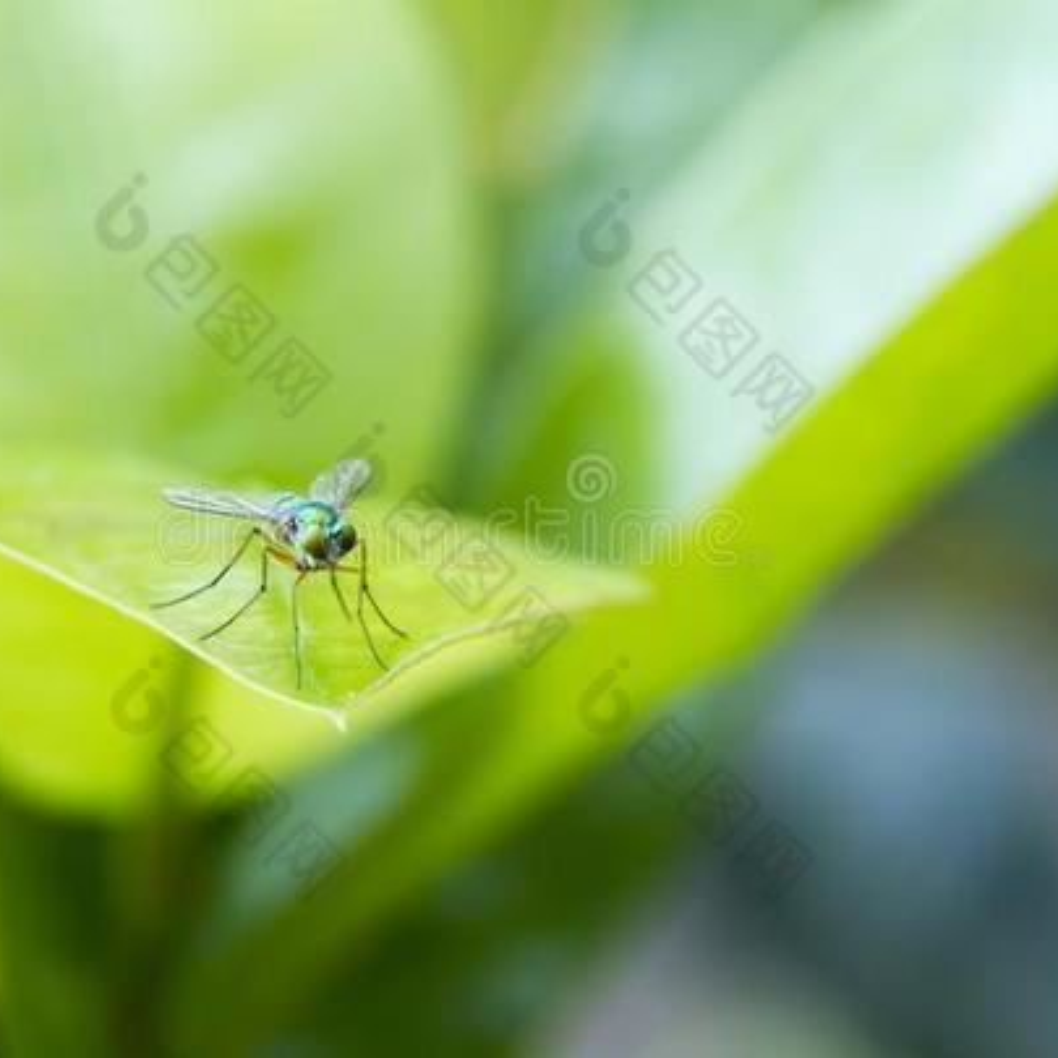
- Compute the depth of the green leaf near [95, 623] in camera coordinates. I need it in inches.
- 4.2 in
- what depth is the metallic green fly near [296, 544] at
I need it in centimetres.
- 11.8 cm
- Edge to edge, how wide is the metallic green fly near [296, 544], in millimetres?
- 8 mm
